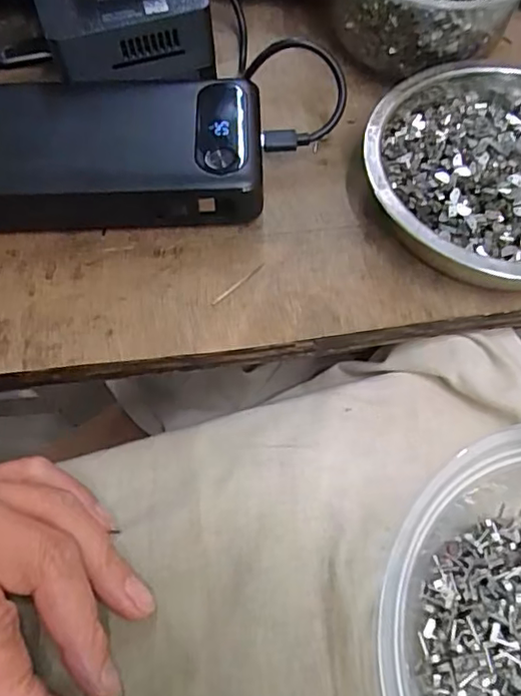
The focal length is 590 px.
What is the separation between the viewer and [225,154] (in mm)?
251

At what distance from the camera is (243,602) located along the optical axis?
0.219 m

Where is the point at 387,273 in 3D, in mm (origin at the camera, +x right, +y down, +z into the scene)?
(55, -32, 252)

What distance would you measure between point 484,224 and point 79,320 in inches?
6.65

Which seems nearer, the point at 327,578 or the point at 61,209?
the point at 327,578

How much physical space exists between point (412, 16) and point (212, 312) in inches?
6.30

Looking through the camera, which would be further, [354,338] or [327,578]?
[354,338]

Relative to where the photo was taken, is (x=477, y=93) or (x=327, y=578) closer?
(x=327, y=578)

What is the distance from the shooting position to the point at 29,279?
25.4cm

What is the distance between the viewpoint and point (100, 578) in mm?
211

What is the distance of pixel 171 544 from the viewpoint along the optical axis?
230 mm

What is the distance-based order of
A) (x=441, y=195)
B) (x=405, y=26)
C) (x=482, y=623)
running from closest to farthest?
(x=482, y=623)
(x=441, y=195)
(x=405, y=26)

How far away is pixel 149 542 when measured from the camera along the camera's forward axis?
0.232 m

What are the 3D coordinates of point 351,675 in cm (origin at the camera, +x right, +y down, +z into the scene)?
(3.1, 11.0, 20.6)

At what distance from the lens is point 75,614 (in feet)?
0.657

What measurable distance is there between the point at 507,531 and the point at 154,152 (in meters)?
0.208

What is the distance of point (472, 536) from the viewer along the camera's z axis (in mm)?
223

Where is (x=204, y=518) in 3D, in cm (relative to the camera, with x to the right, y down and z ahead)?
(-2.1, 6.5, 23.4)

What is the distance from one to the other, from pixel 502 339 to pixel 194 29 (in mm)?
205

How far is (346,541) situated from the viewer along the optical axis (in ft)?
0.744

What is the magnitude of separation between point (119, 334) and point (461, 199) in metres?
0.149

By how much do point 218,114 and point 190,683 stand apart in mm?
222

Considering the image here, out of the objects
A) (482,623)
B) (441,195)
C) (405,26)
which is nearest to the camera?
(482,623)
